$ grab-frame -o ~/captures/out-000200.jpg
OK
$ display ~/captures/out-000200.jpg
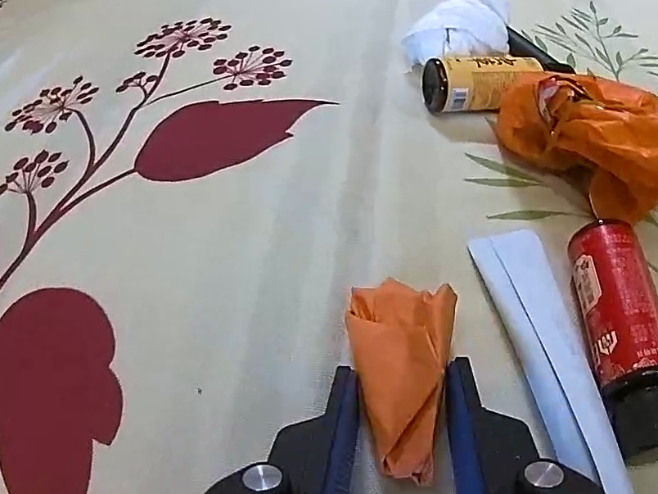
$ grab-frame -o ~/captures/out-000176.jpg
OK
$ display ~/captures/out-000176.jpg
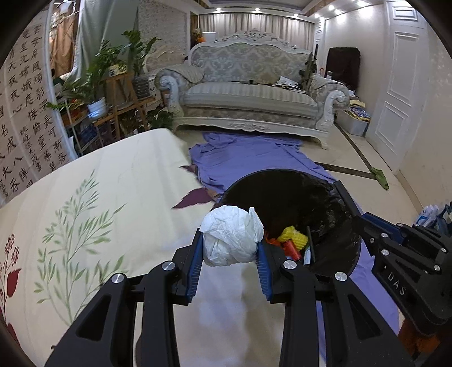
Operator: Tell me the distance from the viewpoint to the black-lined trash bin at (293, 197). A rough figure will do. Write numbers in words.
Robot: thirty-eight centimetres
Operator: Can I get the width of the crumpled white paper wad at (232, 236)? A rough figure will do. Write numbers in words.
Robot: four centimetres
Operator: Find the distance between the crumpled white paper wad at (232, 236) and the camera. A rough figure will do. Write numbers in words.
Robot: ten centimetres
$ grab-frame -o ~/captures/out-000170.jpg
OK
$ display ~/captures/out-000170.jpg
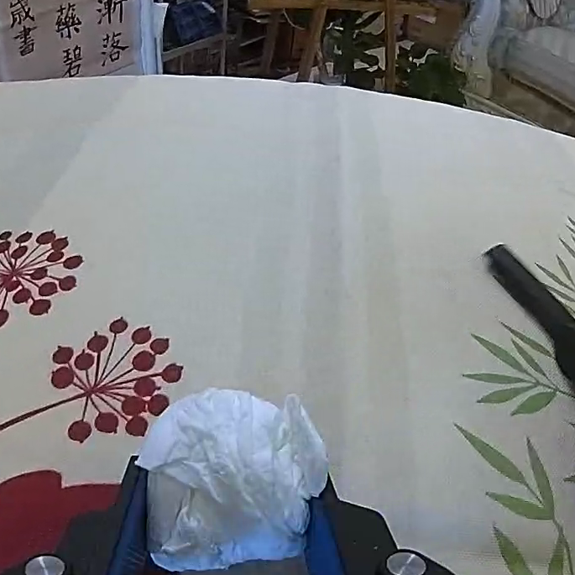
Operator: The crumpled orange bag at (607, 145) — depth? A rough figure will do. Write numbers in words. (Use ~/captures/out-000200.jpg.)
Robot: fourteen centimetres
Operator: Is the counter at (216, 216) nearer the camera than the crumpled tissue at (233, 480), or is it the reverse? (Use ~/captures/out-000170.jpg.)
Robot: the crumpled tissue
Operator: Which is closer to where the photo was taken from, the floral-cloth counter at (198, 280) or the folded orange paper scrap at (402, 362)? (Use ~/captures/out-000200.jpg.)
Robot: the folded orange paper scrap
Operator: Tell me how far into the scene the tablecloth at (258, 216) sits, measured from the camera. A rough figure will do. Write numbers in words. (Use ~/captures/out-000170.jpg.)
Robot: twenty centimetres
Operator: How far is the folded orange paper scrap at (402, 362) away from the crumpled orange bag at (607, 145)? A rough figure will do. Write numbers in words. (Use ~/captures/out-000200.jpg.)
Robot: nine centimetres
